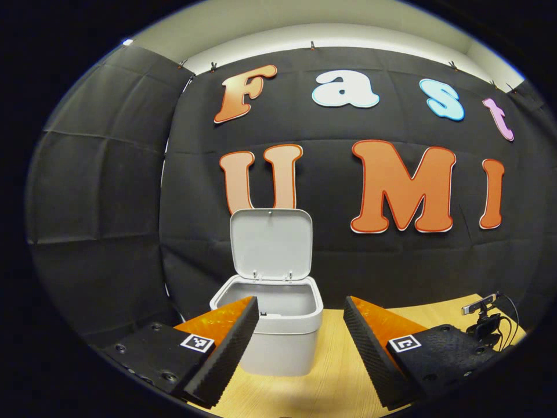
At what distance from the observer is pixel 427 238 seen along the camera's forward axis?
48.5cm

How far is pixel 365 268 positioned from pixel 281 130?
63.5cm

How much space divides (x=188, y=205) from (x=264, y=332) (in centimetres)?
61.4

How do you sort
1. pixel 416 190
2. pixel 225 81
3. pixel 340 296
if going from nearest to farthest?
1. pixel 416 190
2. pixel 340 296
3. pixel 225 81

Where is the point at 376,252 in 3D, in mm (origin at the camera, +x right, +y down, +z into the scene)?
(324, 166, 544)

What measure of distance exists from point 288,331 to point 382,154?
0.60m

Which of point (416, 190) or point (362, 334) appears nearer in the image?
point (362, 334)

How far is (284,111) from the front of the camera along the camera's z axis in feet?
2.04

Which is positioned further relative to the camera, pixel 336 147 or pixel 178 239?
pixel 178 239

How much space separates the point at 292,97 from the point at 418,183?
23.07 inches

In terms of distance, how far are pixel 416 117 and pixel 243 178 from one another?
69.4 centimetres

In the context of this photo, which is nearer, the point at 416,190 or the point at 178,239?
the point at 416,190

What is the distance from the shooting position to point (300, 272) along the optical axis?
0.47m

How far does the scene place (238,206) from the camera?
0.69 metres

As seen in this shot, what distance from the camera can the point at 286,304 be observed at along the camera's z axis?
0.47 m

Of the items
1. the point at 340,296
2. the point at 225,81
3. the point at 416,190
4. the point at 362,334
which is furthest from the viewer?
the point at 225,81

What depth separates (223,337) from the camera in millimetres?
80

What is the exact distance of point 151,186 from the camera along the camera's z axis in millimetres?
677

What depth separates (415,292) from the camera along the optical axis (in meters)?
0.52

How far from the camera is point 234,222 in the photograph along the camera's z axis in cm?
45.9

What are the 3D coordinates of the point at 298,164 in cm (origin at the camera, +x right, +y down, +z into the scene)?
(6.4, -16.6, 59.2)

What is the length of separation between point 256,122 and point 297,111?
0.549 feet

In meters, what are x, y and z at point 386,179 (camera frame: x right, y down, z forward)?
(0.332, -0.109, 0.501)
